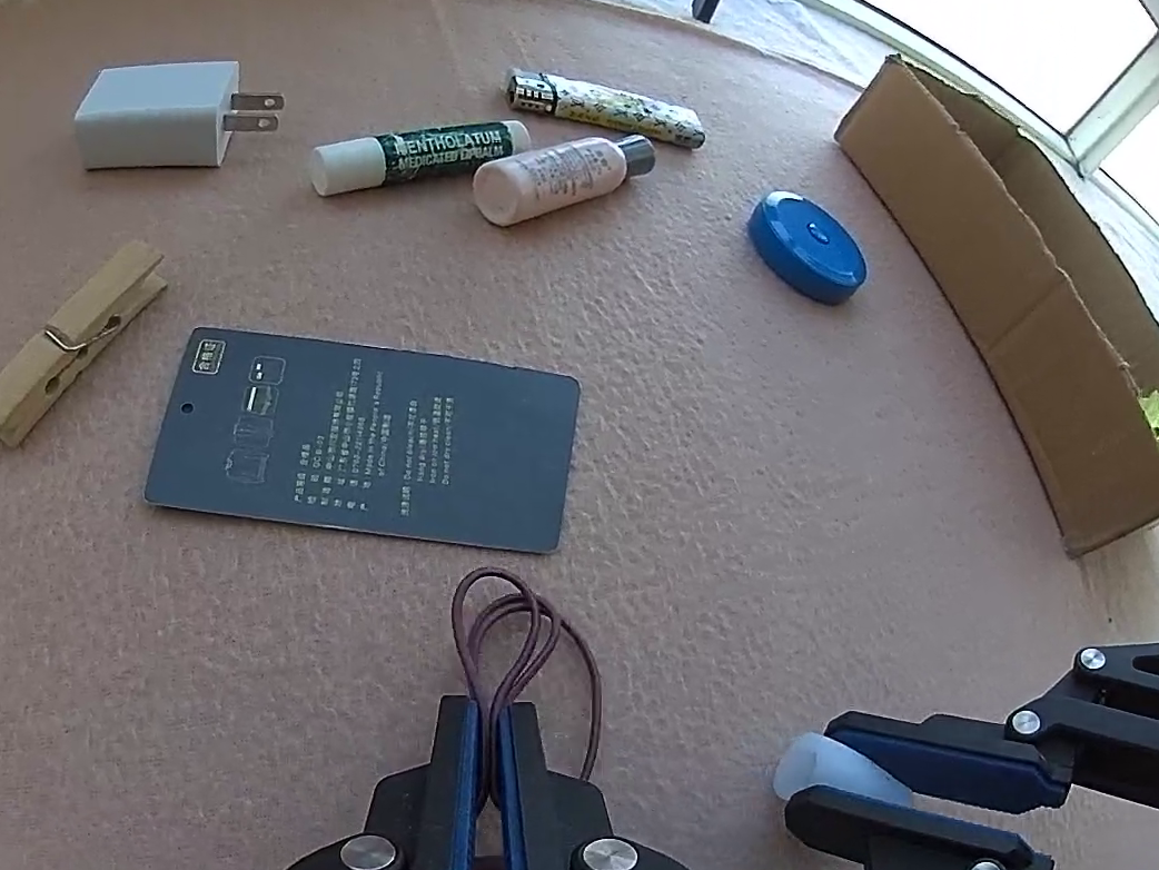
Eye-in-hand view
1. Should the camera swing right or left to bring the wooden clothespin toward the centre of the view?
left
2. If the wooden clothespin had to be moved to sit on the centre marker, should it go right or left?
right
